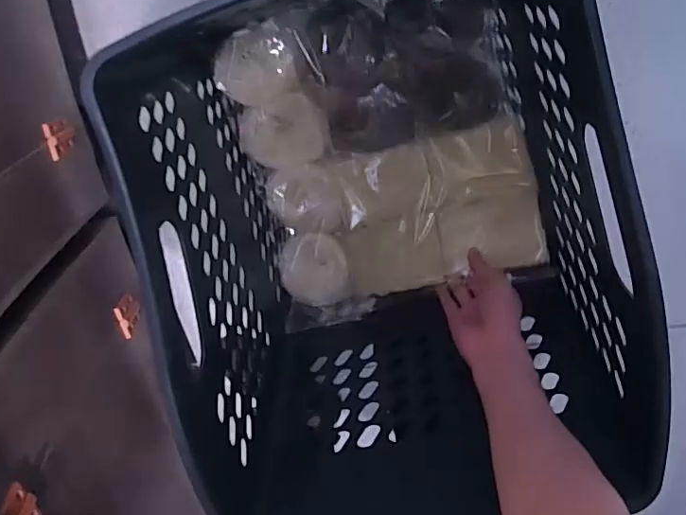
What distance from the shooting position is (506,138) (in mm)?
612

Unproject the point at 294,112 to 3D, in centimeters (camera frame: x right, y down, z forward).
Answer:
(-5.4, -16.9, 65.5)

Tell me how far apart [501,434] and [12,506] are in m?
0.478

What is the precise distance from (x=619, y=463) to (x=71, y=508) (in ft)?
1.959

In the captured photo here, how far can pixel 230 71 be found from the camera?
631 millimetres

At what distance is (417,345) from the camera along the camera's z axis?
2.072 feet

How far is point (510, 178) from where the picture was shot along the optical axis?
61.2 cm

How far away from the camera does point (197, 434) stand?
1.485ft

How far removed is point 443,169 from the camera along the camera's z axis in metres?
0.645

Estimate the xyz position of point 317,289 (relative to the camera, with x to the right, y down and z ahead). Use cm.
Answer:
(-3.1, 3.9, 71.7)

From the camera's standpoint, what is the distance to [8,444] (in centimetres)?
51.0

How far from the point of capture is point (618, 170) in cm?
38.9

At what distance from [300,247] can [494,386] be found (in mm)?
321

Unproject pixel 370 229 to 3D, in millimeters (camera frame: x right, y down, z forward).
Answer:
(32, -33, 679)

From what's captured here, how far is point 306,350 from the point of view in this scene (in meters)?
0.673

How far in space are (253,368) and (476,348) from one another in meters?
0.229
